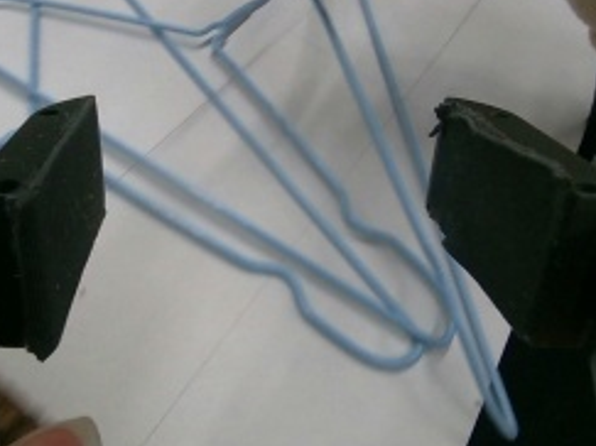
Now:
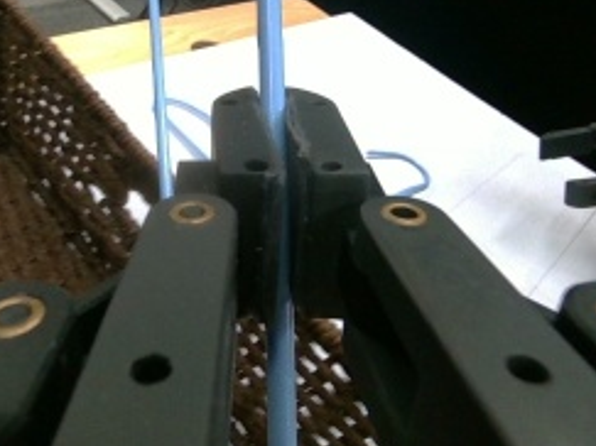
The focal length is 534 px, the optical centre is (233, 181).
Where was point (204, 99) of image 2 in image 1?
out of view
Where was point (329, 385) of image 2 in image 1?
out of view
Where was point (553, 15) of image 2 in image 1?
out of view
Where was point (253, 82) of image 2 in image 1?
out of view
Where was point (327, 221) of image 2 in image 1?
on the gripper
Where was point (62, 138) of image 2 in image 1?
out of view
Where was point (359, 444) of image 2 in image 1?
out of view
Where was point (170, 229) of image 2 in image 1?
on the gripper
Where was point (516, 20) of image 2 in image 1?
out of view
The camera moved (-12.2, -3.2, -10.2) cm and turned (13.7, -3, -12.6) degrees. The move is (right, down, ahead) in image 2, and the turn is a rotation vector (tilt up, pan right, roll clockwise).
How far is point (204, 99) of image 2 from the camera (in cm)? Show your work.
Match in image 1: out of view, so can't triangulate
Estimated depth ~ 51.1 cm
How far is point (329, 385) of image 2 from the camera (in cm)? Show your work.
Match in image 1: out of view, so can't triangulate
Estimated depth ~ 22.4 cm
